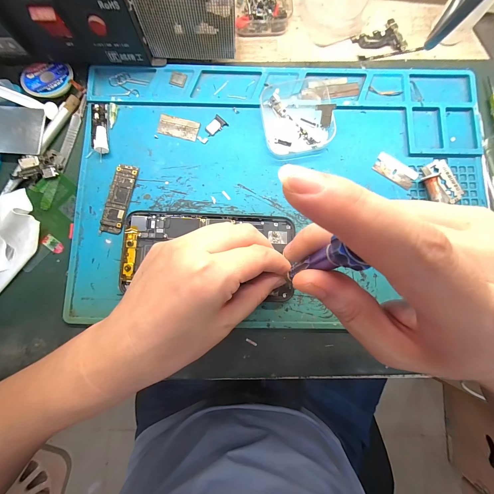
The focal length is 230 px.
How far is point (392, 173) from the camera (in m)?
0.215
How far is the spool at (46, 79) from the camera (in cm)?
21.8
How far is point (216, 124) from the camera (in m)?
0.219
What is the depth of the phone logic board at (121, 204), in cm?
21.2
